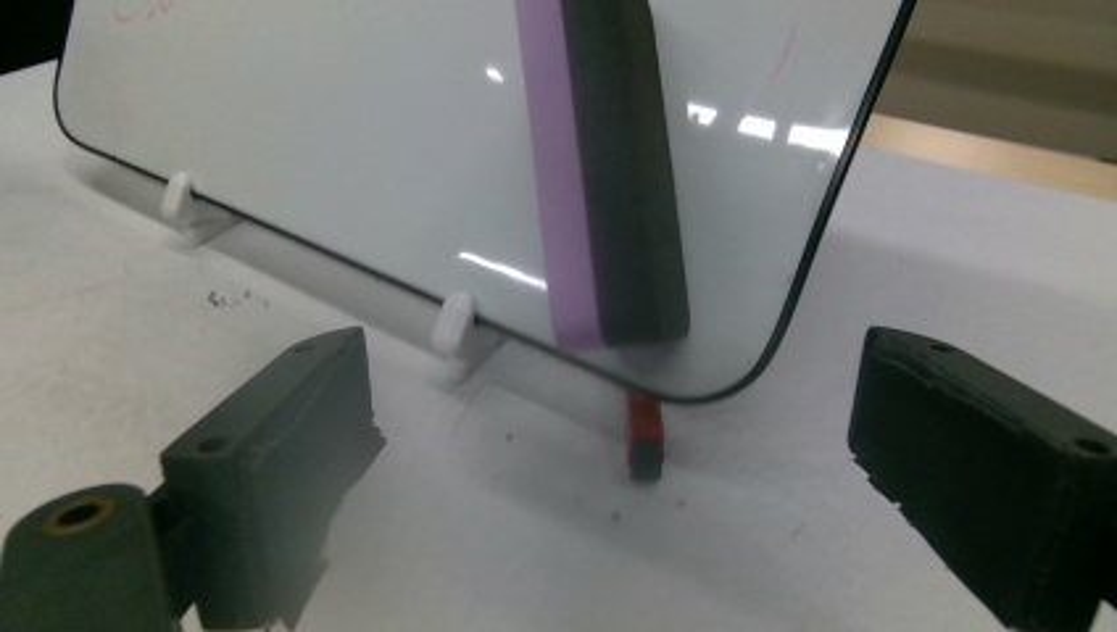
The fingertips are 3.5 inches off the table.
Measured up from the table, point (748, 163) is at 3.4 inches.
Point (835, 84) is 4.2 inches above the table.
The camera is 6.8 inches above the table.
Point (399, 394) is 0.0 inches above the table.
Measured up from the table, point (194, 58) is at 2.9 inches.
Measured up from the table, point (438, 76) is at 3.5 inches.
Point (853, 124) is 3.9 inches above the table.
